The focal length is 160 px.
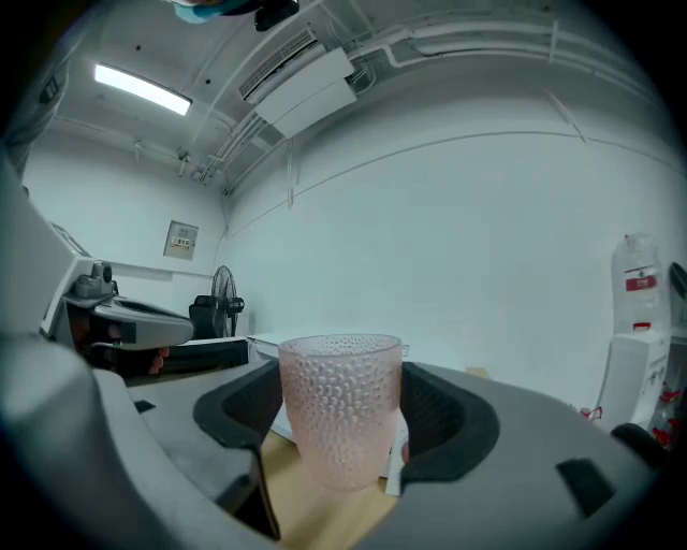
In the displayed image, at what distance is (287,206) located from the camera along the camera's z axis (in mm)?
1420

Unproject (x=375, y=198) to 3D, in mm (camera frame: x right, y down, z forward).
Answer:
(202, -521, 982)

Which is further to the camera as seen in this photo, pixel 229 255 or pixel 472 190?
pixel 229 255

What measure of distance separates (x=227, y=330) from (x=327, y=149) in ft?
6.364

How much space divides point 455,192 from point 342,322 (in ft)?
3.320

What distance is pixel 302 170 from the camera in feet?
4.673

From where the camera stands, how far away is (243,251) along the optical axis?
1.751 meters

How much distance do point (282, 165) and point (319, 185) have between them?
30.84 inches

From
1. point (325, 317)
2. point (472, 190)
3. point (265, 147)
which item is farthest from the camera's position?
point (265, 147)

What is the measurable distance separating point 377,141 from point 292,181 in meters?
0.876

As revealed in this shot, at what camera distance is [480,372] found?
1.872ft

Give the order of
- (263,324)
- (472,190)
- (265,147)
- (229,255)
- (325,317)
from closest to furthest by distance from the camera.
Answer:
(472,190), (325,317), (263,324), (265,147), (229,255)

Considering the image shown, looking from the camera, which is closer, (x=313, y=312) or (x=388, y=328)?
(x=388, y=328)

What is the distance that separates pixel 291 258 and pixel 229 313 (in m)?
0.768

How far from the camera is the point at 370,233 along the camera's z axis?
3.187 feet

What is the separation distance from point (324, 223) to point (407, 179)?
641 mm

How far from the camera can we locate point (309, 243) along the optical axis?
1217mm

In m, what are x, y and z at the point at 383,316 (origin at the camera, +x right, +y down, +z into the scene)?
(0.220, 0.211, 0.872)

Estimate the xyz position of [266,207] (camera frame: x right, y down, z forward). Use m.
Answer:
(-0.845, -0.771, 1.595)

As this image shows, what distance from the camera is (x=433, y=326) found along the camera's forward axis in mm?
736

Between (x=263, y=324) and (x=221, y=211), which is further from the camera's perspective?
(x=221, y=211)

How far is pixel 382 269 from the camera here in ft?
2.983

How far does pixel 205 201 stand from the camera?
185.3 cm
